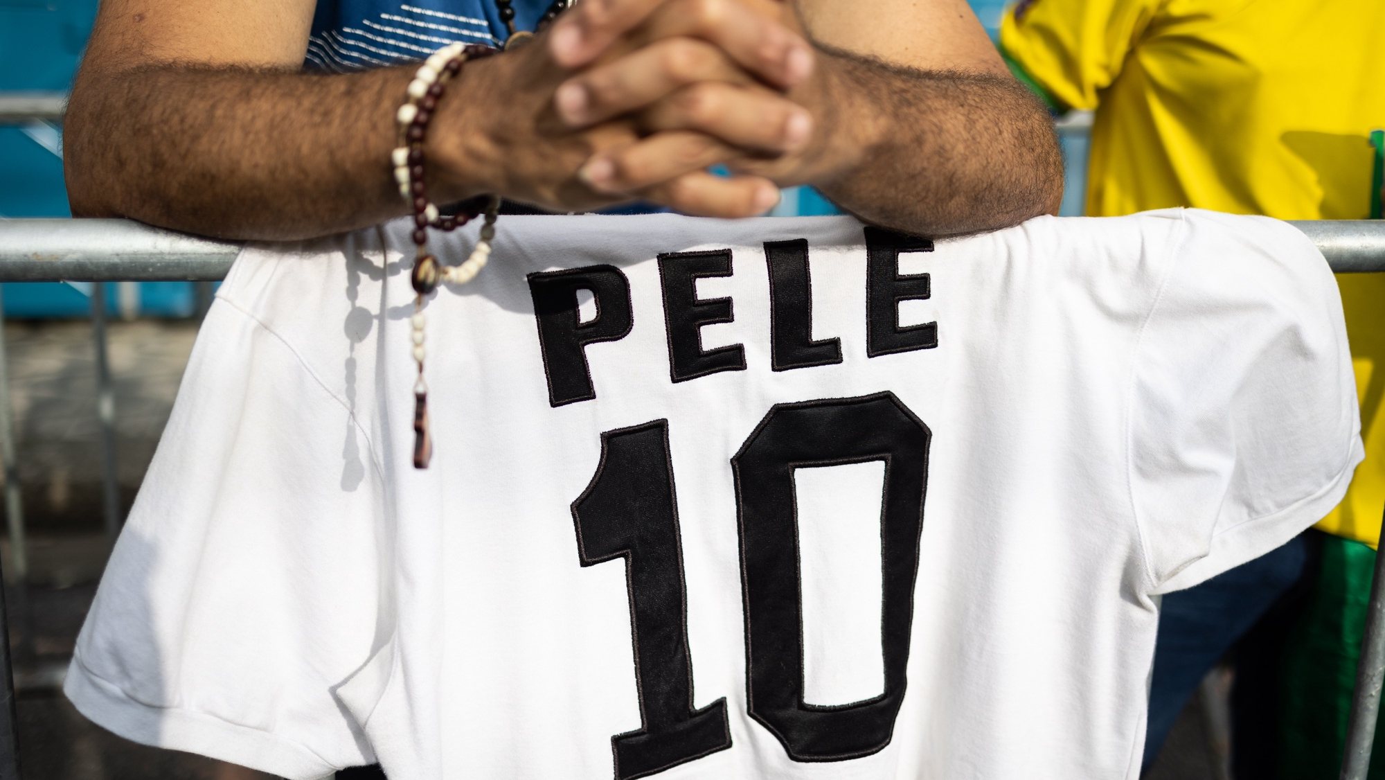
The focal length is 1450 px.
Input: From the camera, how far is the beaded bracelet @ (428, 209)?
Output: Roughly 70.1 centimetres.
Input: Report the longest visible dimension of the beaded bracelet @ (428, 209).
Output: Roughly 20.0 centimetres.
